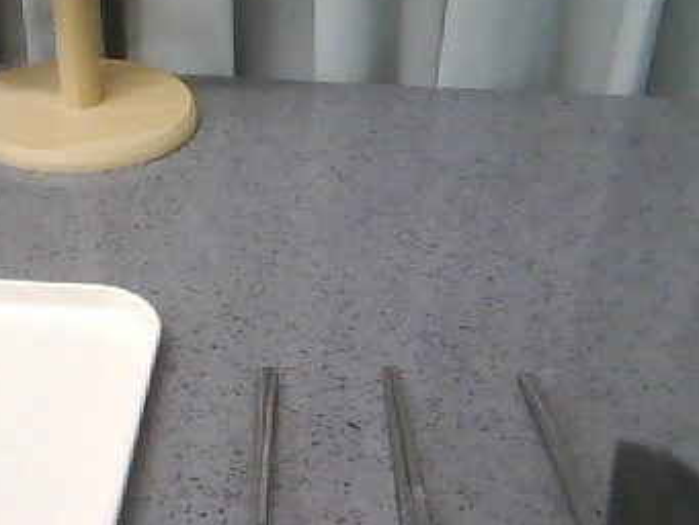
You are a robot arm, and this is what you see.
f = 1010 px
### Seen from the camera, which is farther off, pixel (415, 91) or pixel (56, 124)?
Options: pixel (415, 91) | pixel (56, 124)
pixel (415, 91)

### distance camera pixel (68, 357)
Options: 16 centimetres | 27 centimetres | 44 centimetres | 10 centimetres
44 centimetres

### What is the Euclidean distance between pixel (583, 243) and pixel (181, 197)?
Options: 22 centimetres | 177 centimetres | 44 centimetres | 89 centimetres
22 centimetres

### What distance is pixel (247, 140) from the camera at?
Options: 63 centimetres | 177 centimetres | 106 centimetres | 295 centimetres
63 centimetres

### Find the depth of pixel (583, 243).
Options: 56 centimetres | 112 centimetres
56 centimetres

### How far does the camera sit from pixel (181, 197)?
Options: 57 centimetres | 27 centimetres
57 centimetres

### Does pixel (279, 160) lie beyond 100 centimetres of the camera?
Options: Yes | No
No

